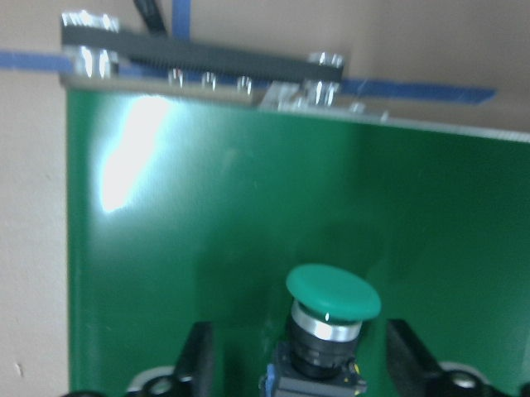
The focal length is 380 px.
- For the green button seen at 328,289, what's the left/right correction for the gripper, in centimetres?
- right by 1.2 centimetres
